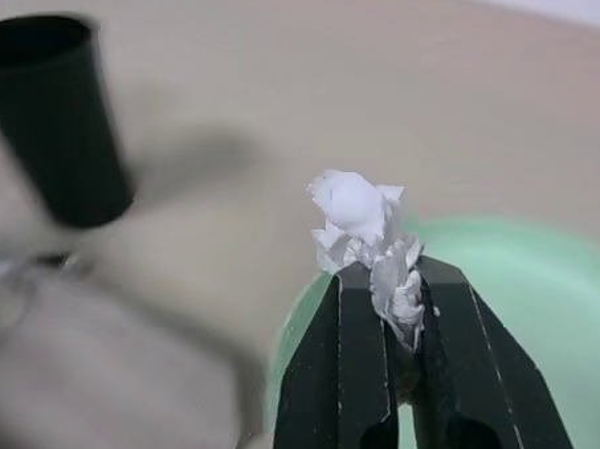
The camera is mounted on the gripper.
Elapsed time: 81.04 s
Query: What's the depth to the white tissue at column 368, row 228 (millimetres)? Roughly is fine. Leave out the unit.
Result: 89
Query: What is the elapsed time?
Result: 81.04 s
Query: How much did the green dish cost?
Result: I can't tell its price from the photo.
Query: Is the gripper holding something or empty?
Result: The gripper is holding something between its jaws.
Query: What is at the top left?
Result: A dark cup
